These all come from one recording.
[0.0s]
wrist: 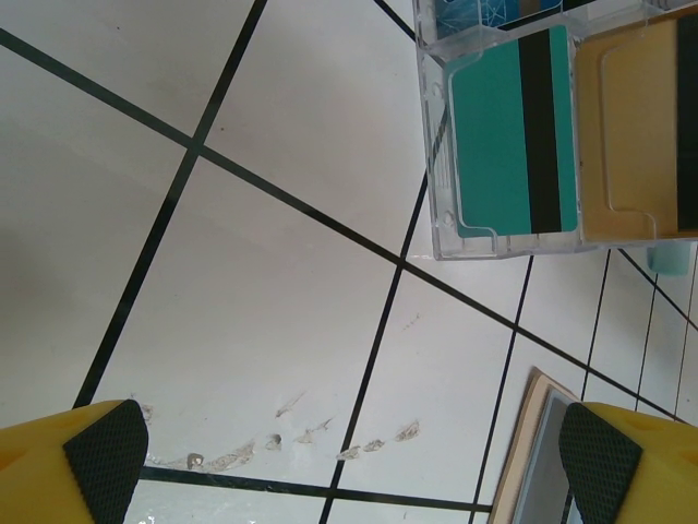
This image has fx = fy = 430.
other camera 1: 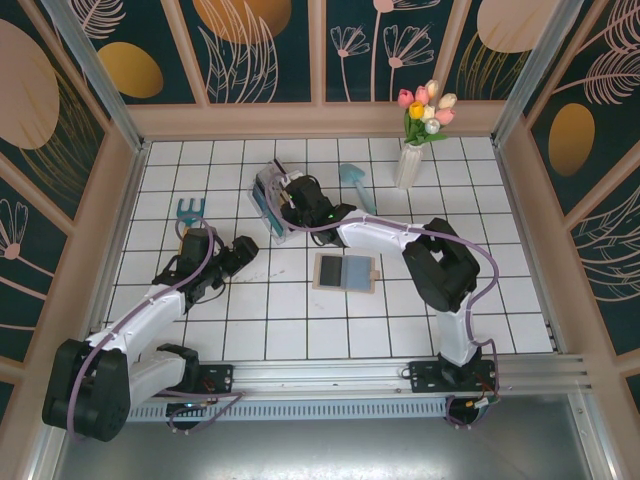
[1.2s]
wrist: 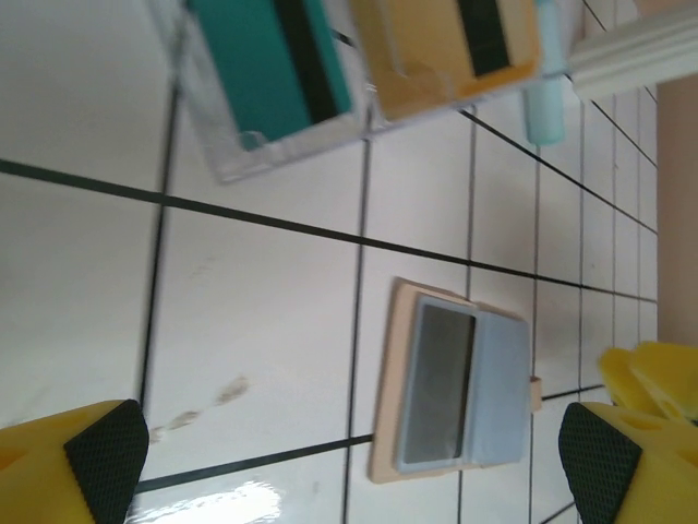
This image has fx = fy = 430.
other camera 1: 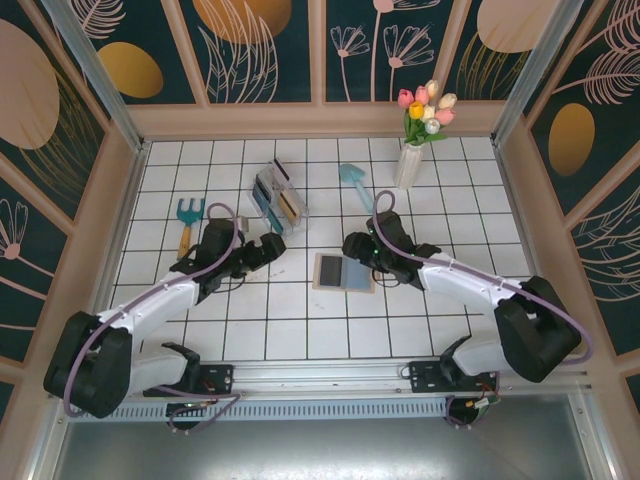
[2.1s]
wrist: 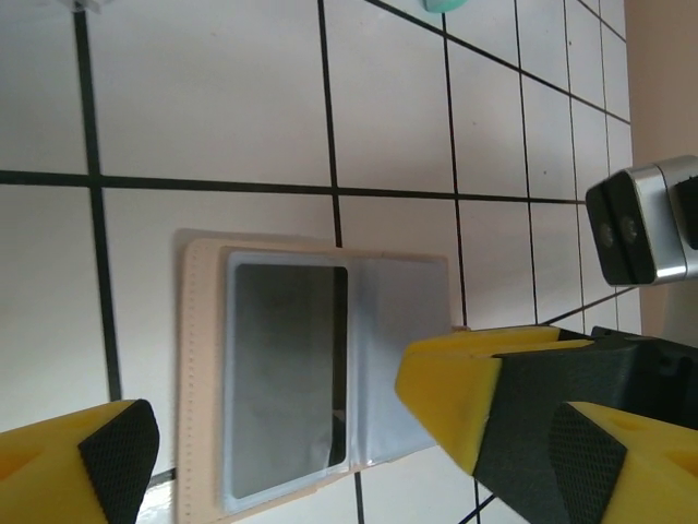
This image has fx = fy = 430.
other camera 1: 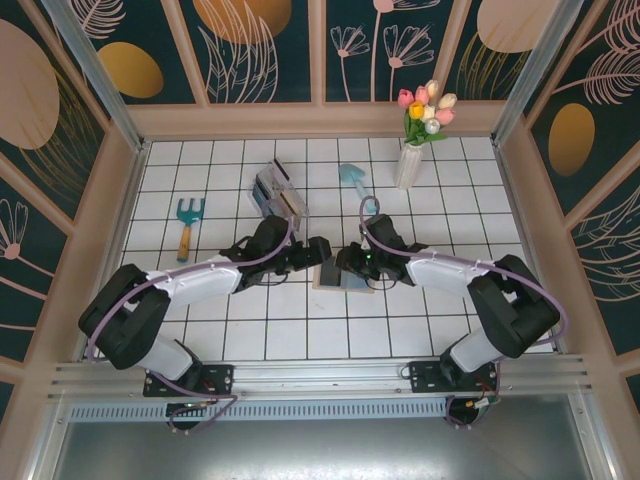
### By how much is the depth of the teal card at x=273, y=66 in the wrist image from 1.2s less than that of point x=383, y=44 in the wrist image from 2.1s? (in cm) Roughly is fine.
8 centimeters

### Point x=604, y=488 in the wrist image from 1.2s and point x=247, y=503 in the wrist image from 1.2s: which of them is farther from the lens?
point x=247, y=503 in the wrist image from 1.2s

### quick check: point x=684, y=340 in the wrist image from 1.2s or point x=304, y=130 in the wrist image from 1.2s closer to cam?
point x=304, y=130 in the wrist image from 1.2s

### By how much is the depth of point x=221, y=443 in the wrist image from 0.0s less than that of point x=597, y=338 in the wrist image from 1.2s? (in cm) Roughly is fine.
30 centimeters

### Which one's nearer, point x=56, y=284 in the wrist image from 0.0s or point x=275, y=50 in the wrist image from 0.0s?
point x=56, y=284 in the wrist image from 0.0s

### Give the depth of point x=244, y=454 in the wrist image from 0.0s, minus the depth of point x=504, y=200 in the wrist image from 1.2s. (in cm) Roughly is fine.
-17 centimeters

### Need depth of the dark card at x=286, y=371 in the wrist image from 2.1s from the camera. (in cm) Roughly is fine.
17 centimeters

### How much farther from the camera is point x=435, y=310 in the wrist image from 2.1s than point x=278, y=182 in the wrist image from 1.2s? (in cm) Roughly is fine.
5 centimeters

